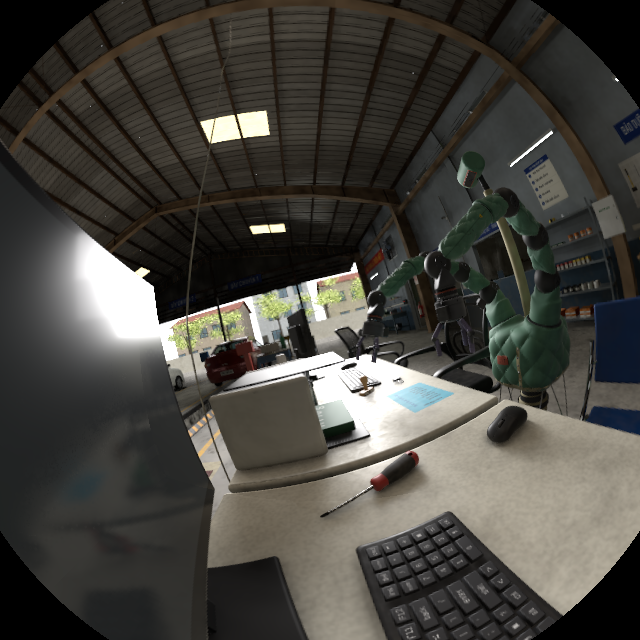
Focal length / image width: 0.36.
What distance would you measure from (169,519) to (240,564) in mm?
183

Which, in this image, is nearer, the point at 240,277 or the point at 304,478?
the point at 304,478

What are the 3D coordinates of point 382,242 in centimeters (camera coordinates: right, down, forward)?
(275.9, -342.2, 955.9)

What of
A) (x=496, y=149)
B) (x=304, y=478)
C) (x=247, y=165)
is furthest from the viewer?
(x=247, y=165)

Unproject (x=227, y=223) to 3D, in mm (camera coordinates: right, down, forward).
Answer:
(-4148, -4328, 9176)

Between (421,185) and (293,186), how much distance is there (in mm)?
4056

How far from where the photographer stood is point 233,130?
407.5cm

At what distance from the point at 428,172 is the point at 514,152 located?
99.85 inches

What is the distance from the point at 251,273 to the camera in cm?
1249.8

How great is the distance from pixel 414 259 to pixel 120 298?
3.403 feet

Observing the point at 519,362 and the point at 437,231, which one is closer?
the point at 519,362

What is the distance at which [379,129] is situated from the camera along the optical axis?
432.5 centimetres

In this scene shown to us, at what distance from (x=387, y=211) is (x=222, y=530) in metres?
9.571

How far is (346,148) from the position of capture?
515.3 cm

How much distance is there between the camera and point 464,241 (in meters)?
0.504

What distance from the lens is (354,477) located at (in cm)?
36.8

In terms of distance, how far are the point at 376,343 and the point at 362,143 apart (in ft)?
21.071

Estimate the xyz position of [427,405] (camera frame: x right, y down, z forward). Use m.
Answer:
(0.307, 0.244, 0.580)

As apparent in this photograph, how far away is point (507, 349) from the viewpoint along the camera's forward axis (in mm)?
735

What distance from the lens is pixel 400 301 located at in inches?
373.44

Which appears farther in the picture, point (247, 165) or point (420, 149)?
point (247, 165)

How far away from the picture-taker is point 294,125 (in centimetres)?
421.3

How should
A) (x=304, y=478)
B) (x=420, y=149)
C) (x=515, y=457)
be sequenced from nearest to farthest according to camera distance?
(x=515, y=457)
(x=304, y=478)
(x=420, y=149)
